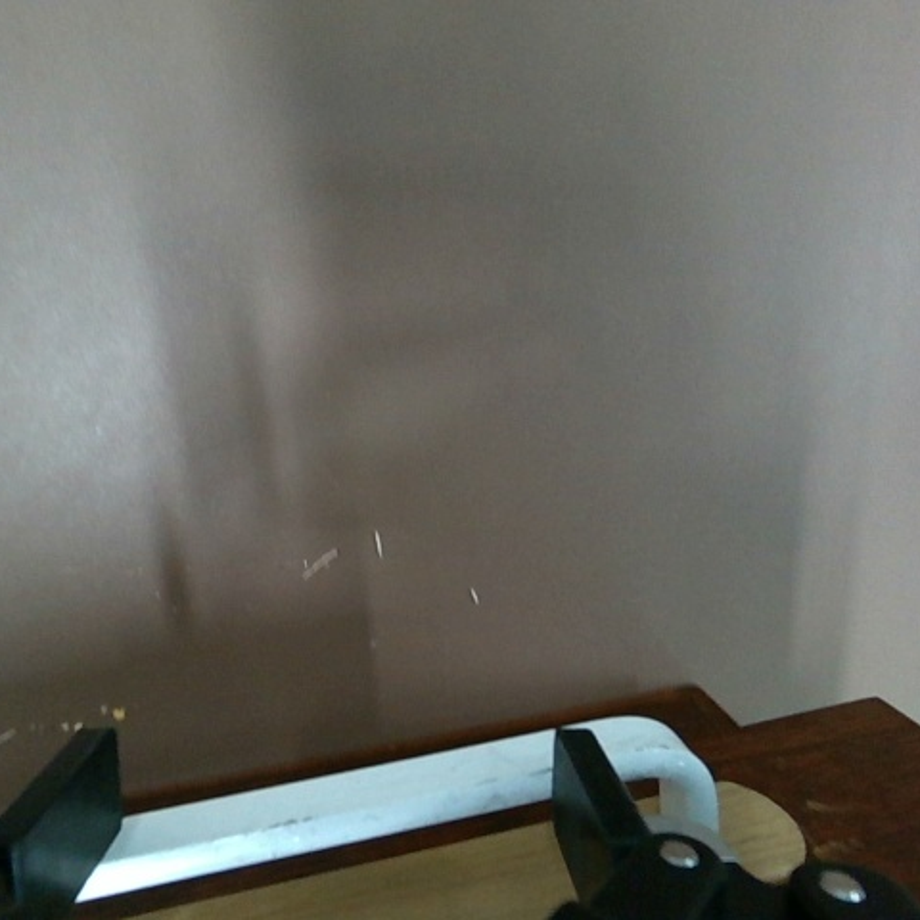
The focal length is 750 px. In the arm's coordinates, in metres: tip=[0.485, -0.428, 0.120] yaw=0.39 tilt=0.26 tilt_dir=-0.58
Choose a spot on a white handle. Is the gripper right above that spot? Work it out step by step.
White handle: pixel (395, 802)
Spot straight below the gripper: (335, 749)
Error right in the image ≈ 0.010 m
Error up in the image ≈ -0.002 m
Image right, in the arm's axes = (cos(yaw), sin(yaw)) = (cos(0.39), sin(0.39)) = (0.925, 0.380)
Image up, in the arm's axes = (-sin(yaw), cos(yaw)) = (-0.380, 0.925)
Move = error right × image right + error up × image up = 0.010 × (0.925, 0.380) + (-0.002) × (-0.380, 0.925) = (0.010, 0.002) m
Goal = tip + move = (0.485, -0.428) + (0.010, 0.002) = (0.495, -0.426) m
Length of the move = √(0.010² + 0.002²) = 0.010 m
Lined up (within 0.02 m)? 0.010 < 0.02, so yes
